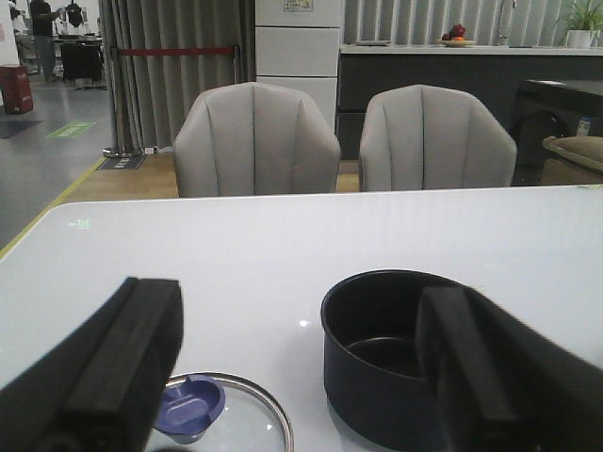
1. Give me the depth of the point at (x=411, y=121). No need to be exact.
About 5 ft.
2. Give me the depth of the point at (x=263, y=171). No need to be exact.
About 5 ft.
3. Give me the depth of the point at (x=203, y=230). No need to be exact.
About 3 ft.
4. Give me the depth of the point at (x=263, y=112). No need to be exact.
About 5 ft.
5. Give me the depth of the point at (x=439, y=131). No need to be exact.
About 5 ft.
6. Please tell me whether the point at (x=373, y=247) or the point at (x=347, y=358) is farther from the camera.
The point at (x=373, y=247).
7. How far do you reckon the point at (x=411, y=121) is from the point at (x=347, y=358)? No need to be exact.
About 4 ft.
